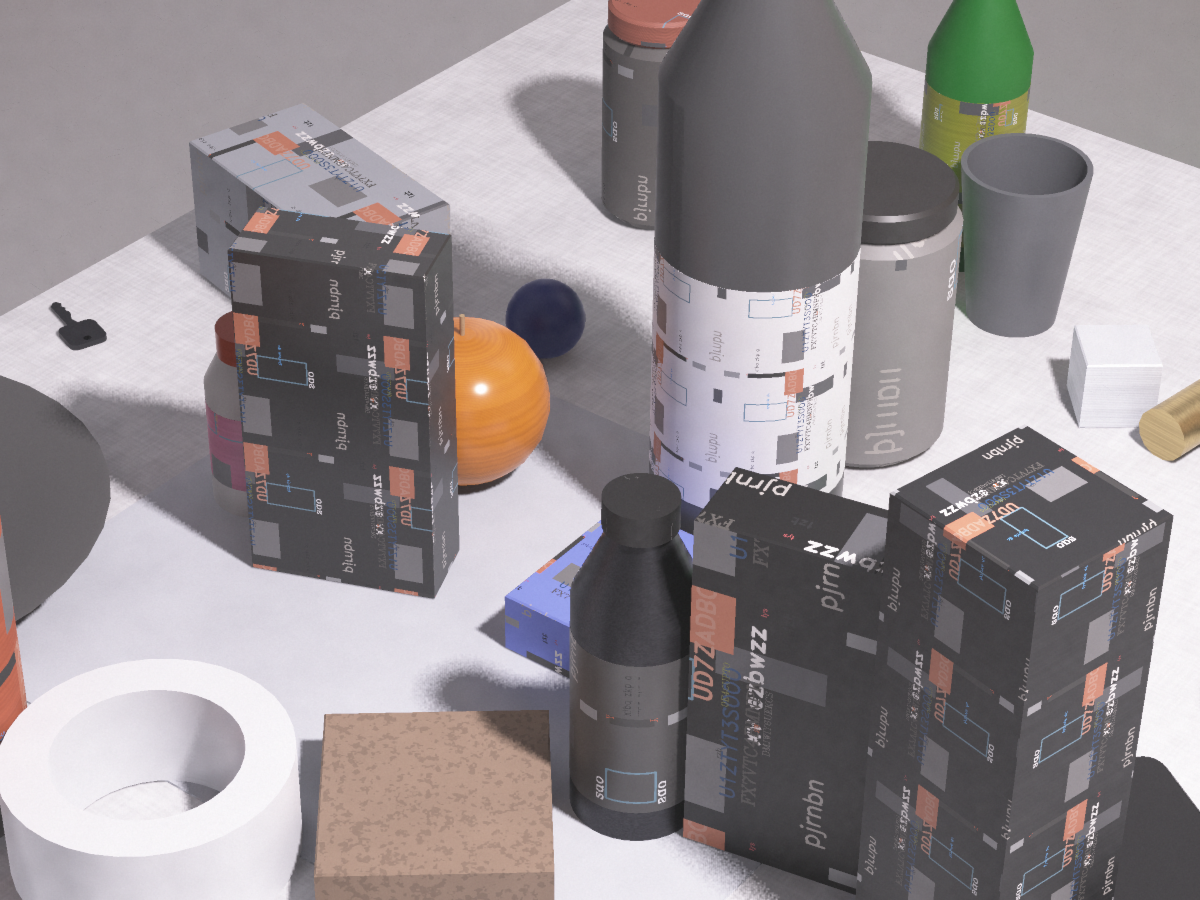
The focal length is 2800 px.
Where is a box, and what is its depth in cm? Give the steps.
Pixel: (347, 399)
Edges: (240, 405), (455, 399)
Apparent span = √((455 - 240)² + (405 - 399)²) = 215 px
Physical span ≈ 9.2 cm
Depth = focal length × physical span / apparent span = 2800 × 9.2 / 215 = 119.8 cm
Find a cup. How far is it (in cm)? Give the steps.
Pixel: (1020, 228)
Edges: (1027, 133), (1027, 336)
Apparent span = 336 - 133 = 203 px
Physical span ≈ 10.2 cm
Depth = focal length × physical span / apparent span = 2800 × 10.2 / 203 = 140.7 cm
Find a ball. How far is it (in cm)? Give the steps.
Pixel: (546, 317)
Edges: (519, 288), (576, 343)
Apparent span = √((576 - 519)² + (343 - 288)²) = 79 px
Physical span ≈ 3.9 cm
Depth = focal length × physical span / apparent span = 2800 × 3.9 / 79 = 138.2 cm
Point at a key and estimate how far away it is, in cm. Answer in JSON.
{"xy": [78, 330], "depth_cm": 141.1}
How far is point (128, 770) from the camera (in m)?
1.132
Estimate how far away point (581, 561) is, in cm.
121.3
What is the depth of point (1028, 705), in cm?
93.7
